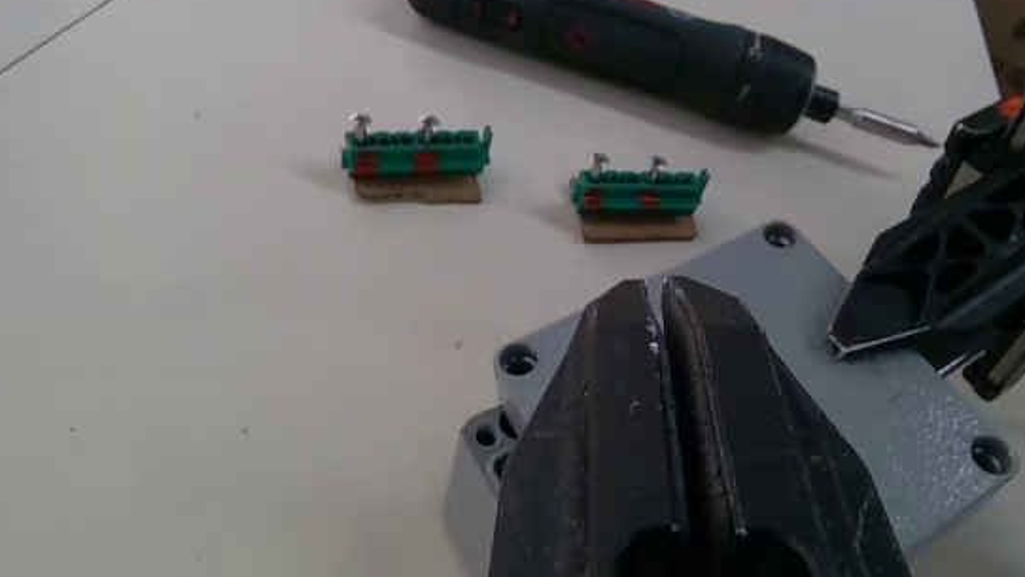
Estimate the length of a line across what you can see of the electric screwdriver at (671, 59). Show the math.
Real size ≈ 3.4 cm
Opposite edges: (660, 95), (687, 14)
Size in the image = sqrt((687 - 660)^2 + (95 - 14)^2) = 85 px
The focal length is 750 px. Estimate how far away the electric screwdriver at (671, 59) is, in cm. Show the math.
Depth = focal length * real size / size in the image = 750 * 3.4 / 85 = 30.0 cm
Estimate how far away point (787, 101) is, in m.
0.305
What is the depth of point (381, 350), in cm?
20.6
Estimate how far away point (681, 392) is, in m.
0.074
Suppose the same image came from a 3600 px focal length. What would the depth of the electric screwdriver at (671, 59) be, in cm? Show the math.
Depth = focal length * real size / size in the image = 3600 * 3.4 / 85 = 144.0 cm
